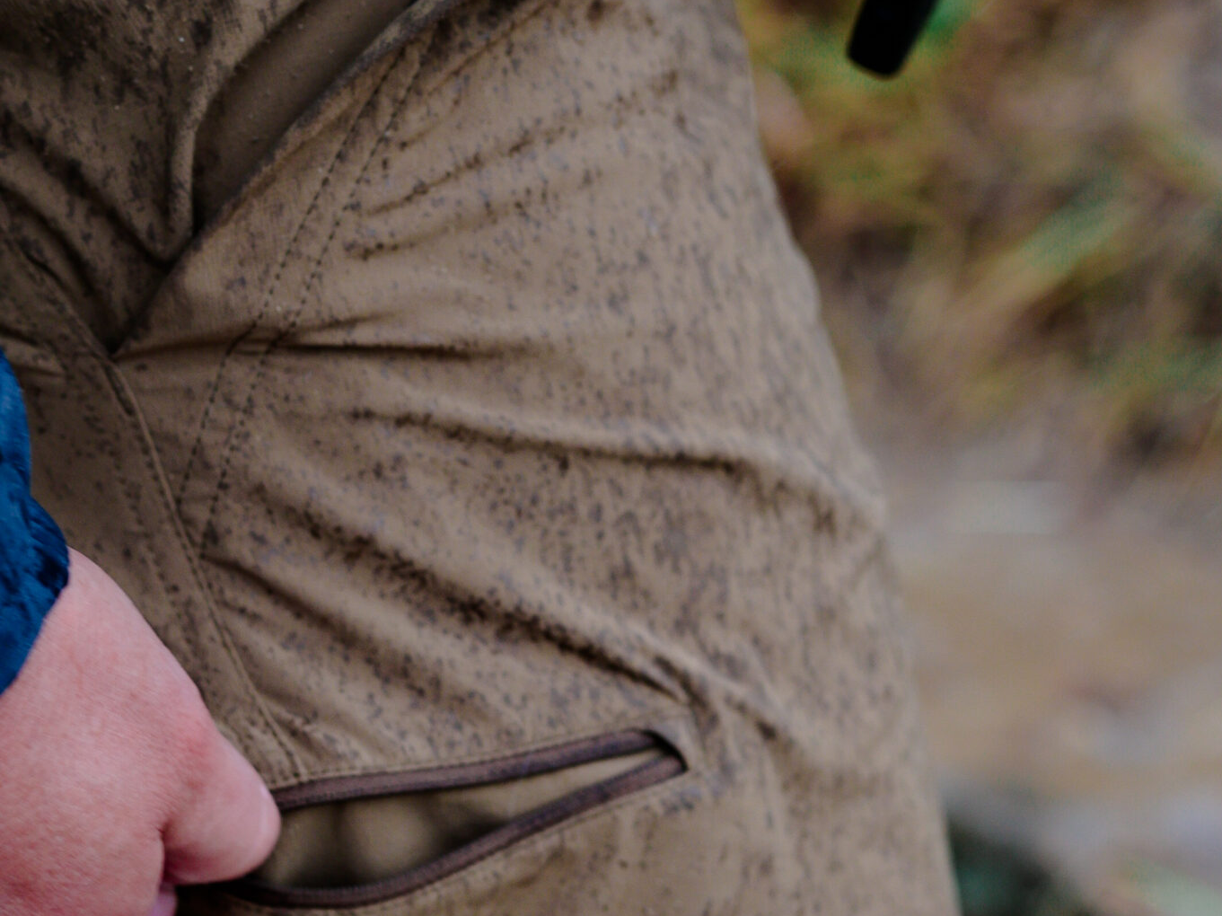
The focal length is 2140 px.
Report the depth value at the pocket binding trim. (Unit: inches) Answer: 21.0 inches.
